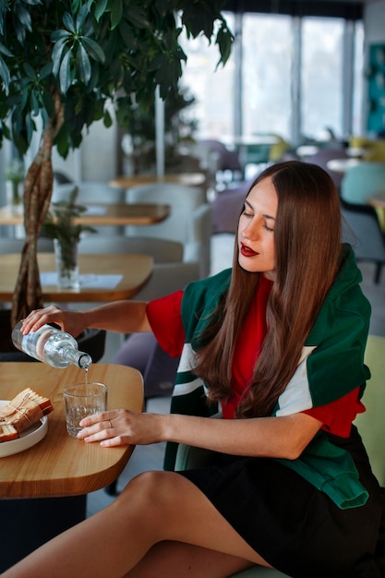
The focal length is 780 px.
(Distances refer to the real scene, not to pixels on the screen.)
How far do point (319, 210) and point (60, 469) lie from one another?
0.76m

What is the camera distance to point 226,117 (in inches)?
583

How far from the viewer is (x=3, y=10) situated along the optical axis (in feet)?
6.14

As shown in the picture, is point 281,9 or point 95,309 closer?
point 95,309

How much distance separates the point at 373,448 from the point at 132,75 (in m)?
1.23

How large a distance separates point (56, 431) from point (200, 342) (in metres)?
0.50

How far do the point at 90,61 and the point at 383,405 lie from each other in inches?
45.0

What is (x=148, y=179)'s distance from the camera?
7.25 m

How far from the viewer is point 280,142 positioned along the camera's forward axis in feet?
43.8

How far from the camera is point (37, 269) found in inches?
95.6

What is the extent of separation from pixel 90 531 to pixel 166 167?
7.50 m

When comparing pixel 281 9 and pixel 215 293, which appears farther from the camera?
pixel 281 9

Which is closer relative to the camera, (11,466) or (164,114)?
(11,466)

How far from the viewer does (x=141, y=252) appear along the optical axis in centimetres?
419

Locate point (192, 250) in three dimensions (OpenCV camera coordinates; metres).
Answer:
(0.00, -0.21, 4.33)

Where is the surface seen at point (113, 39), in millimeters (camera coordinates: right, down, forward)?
(-199, -625, 1959)

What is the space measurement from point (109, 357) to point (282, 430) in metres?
2.24

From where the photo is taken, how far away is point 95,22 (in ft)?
6.09

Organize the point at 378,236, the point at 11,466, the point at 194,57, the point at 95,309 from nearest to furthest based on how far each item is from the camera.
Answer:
1. the point at 11,466
2. the point at 95,309
3. the point at 378,236
4. the point at 194,57

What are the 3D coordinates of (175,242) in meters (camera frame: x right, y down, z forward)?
(-0.09, -0.26, 4.40)

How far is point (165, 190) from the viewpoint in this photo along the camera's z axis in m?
5.59

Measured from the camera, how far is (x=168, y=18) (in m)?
2.15

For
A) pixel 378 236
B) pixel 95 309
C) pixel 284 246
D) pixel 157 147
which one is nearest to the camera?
pixel 284 246
